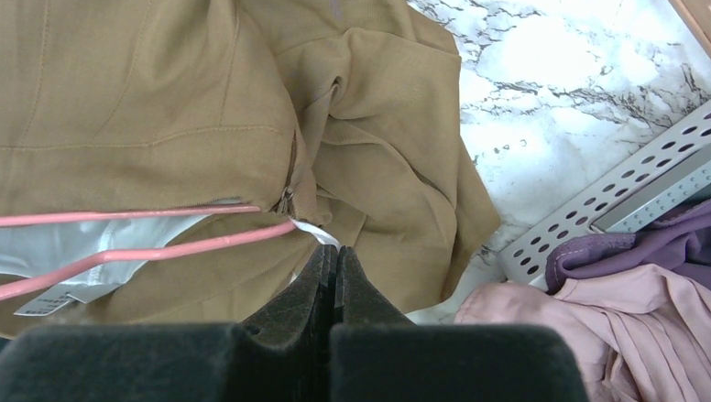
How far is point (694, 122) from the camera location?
26.0 centimetres

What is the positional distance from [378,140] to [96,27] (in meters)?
0.17

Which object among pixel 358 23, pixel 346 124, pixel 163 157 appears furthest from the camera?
pixel 346 124

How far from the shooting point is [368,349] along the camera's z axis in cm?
3.2

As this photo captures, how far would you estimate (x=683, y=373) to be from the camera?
19.8cm

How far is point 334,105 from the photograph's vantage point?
0.26 metres

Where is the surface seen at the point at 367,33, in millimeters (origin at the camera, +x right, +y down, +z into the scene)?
(8, -102, 241)

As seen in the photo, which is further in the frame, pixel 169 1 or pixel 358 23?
pixel 358 23

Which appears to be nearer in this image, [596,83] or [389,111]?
[389,111]

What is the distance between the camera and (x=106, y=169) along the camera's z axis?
0.19 metres

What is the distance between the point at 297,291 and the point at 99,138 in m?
0.17

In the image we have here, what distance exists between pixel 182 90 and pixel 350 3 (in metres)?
0.11

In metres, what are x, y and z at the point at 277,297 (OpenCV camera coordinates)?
(-0.019, 0.023, 0.095)

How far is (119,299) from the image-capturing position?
8.35 inches

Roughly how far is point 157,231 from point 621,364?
0.26 meters

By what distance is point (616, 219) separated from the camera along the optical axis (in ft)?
0.71

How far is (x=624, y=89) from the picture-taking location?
27.5cm

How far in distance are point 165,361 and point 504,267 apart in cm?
28.3

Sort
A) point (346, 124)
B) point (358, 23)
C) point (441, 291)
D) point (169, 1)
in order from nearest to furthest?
1. point (169, 1)
2. point (358, 23)
3. point (346, 124)
4. point (441, 291)

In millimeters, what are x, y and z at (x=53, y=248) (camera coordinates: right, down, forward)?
(-157, 25, 203)

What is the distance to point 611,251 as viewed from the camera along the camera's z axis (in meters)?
0.21

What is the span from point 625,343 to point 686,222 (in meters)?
0.07

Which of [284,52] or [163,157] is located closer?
[163,157]
